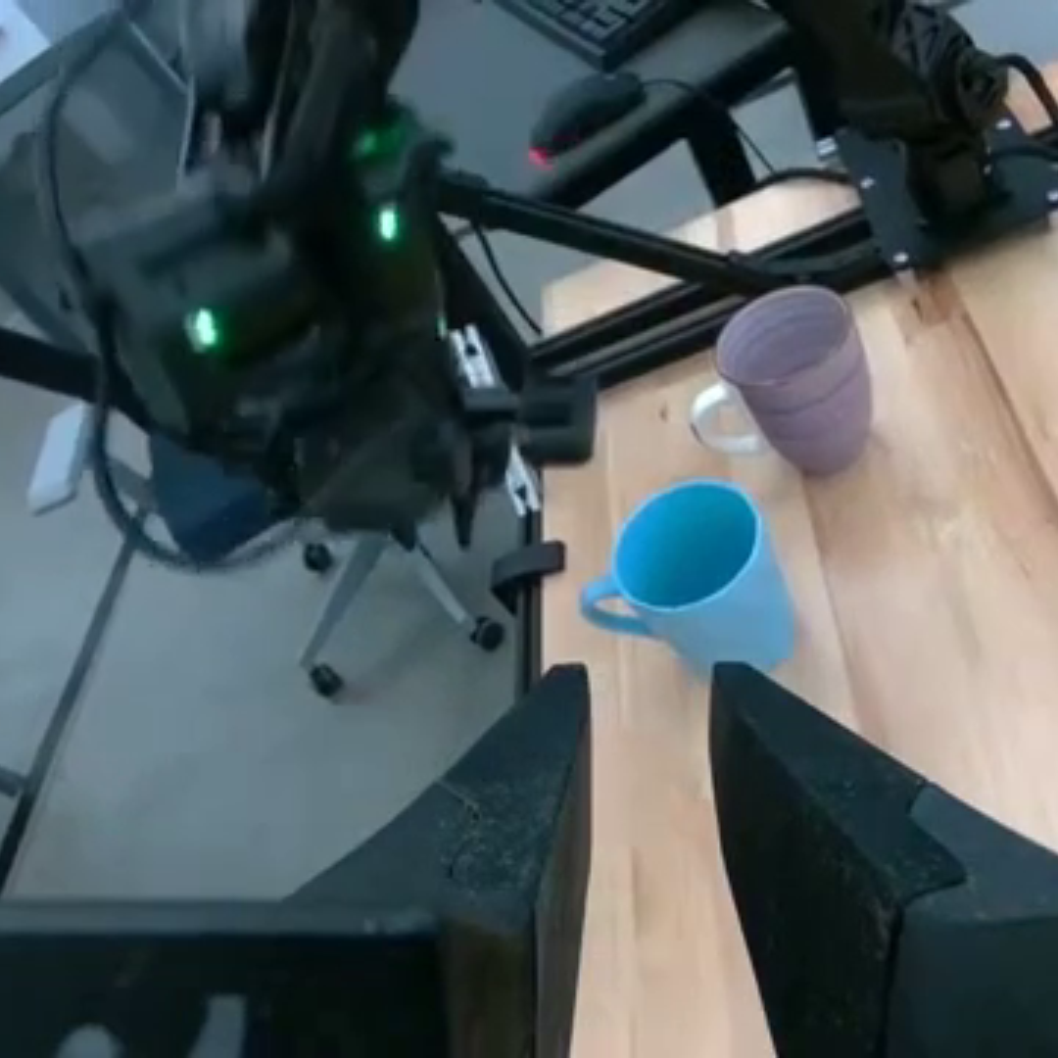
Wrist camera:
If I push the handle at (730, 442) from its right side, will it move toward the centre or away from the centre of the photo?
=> toward the centre
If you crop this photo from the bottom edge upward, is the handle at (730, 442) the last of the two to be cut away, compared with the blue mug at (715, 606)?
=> yes
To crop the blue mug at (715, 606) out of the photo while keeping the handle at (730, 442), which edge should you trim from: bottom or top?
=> bottom
